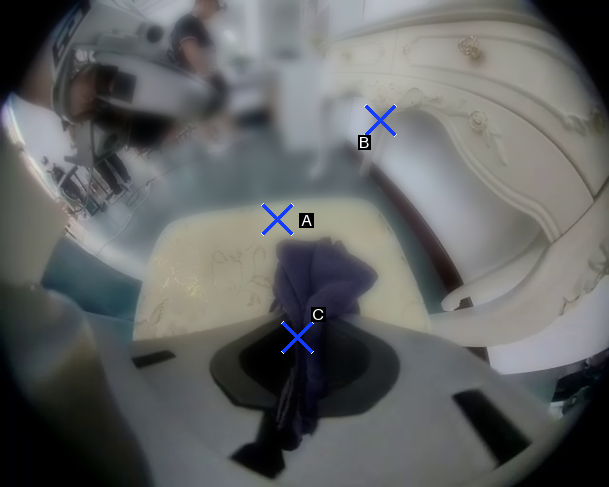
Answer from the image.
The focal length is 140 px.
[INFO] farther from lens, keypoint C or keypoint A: keypoint A
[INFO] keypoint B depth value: 63 centimetres
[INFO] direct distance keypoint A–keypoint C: 13 centimetres
